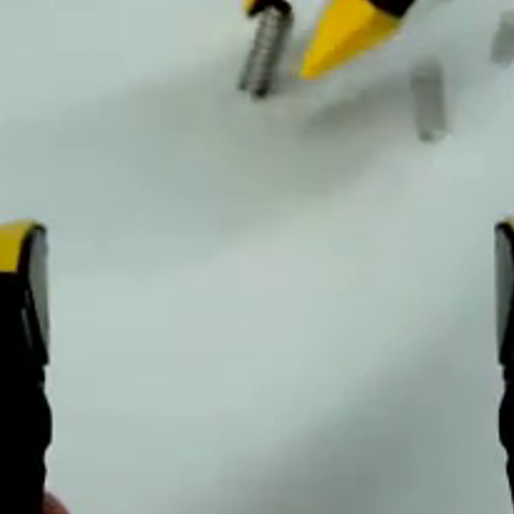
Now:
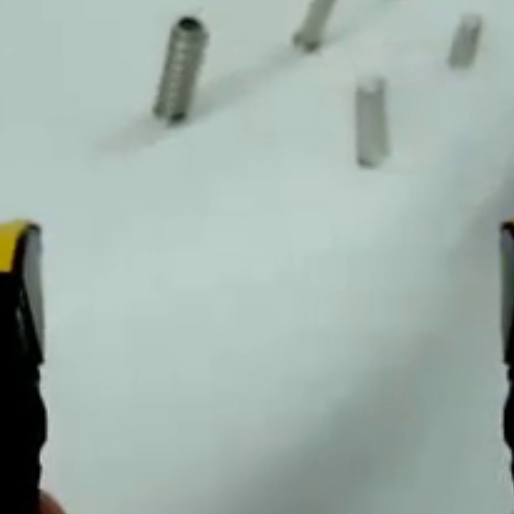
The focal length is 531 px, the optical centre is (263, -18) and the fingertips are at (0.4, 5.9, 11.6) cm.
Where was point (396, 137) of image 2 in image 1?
[440, 125]
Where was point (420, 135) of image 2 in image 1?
[460, 129]
